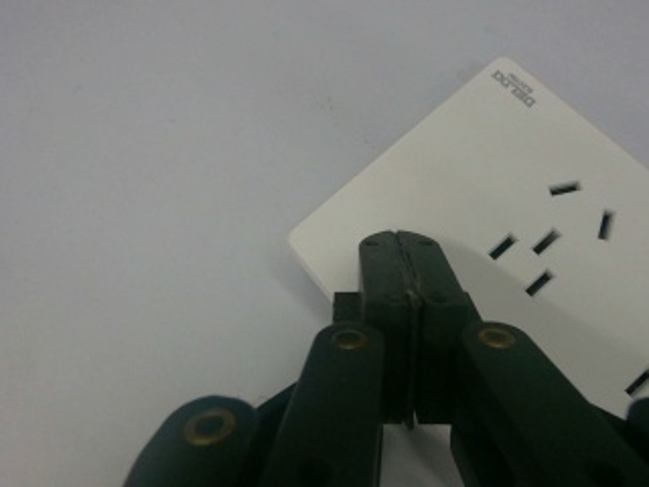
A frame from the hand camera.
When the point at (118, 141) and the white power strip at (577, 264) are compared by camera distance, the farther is the point at (118, 141).
